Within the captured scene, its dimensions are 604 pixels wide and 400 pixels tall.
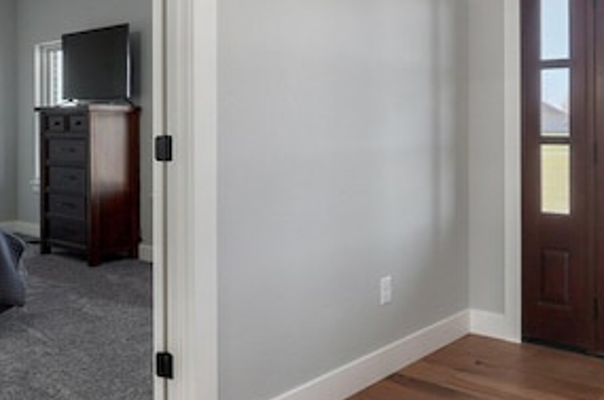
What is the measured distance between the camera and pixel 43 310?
4.39 meters

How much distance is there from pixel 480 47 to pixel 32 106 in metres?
5.67

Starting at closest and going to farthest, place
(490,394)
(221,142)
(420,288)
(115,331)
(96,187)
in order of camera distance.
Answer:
(221,142) → (490,394) → (420,288) → (115,331) → (96,187)

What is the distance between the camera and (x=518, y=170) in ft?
10.6

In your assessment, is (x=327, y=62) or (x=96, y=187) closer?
(x=327, y=62)

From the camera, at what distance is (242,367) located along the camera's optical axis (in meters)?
2.39

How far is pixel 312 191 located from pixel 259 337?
23.4 inches

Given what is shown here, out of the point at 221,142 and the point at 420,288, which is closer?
the point at 221,142

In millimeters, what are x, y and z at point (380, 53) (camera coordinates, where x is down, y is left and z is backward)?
(-678, -371, -2869)

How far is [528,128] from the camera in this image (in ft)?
10.5

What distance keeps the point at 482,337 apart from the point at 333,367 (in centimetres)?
112

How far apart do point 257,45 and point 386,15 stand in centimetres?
84

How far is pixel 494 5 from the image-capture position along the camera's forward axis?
10.7ft

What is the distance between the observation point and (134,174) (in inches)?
237

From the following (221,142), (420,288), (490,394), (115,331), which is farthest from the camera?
(115,331)

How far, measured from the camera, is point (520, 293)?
10.9 ft

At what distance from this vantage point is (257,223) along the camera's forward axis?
2404mm

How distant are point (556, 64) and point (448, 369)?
162 centimetres

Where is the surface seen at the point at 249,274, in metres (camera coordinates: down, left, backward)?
(0.26, 0.17, -2.39)

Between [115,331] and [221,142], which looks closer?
[221,142]

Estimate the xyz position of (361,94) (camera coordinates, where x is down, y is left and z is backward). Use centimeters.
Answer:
(-47, -27, -279)

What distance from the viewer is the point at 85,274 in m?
5.44

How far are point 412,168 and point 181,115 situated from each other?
133cm
